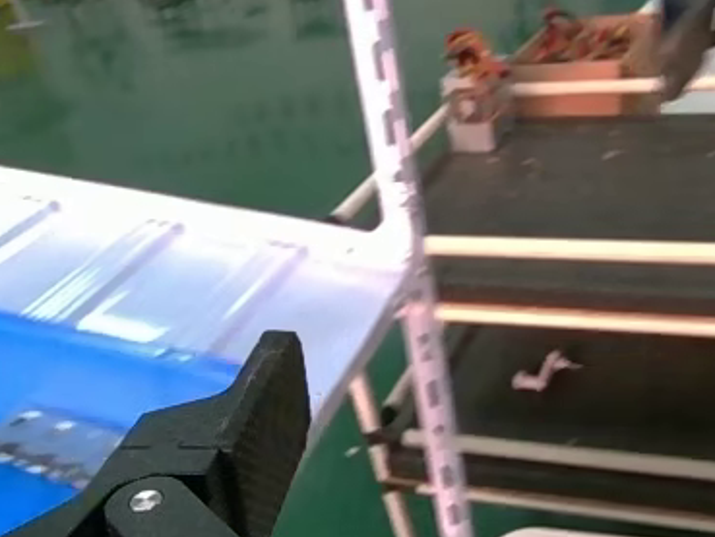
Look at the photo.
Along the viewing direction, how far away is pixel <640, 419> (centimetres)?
136.9 cm

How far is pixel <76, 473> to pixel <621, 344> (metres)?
1.247 m

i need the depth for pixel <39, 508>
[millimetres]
476 mm

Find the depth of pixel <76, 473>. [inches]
19.0 in

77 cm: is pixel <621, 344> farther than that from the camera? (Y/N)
Y

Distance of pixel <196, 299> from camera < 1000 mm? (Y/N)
Y

